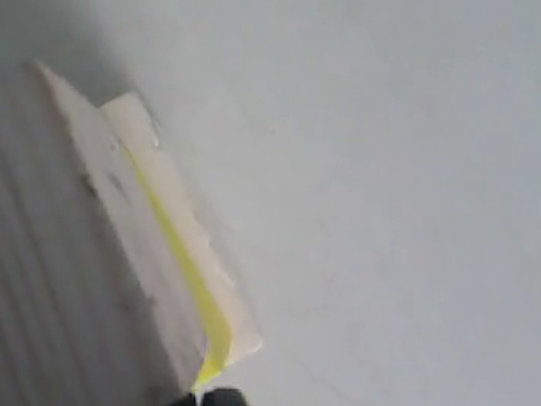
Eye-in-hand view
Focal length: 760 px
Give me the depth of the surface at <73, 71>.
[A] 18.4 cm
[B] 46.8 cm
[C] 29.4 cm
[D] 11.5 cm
C
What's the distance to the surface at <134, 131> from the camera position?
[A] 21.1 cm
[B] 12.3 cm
A
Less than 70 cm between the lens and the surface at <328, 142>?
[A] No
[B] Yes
B
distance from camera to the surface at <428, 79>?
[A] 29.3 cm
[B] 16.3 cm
A
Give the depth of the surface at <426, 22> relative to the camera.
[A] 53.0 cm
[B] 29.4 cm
B
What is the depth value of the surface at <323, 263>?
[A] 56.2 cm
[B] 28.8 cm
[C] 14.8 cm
B
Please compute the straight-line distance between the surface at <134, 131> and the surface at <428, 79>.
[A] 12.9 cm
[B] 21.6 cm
A
